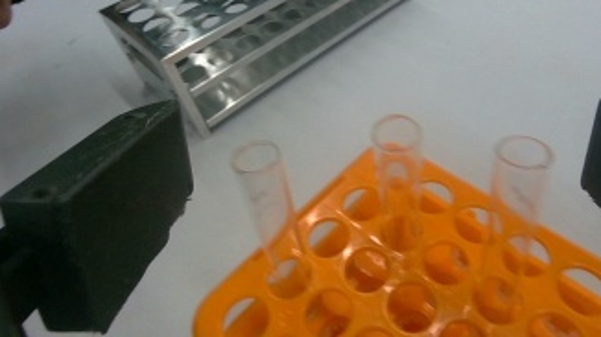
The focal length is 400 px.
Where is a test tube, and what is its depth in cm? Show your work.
Pixel: (397, 133)
Edge pixels: (378, 184), (419, 184)
Span in the image = 419 − 378 = 41 px
Physical span ≈ 1.4 cm
Distance from the camera = focal length × physical span ÷ span in the image = 400 × 1.4 ÷ 41 = 13.7 cm
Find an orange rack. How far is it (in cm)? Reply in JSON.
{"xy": [367, 293], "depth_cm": 15.3}
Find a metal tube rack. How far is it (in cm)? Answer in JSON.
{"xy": [218, 32], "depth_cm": 25.8}
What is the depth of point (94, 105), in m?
0.330
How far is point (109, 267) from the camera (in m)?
0.063
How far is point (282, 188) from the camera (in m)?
0.126
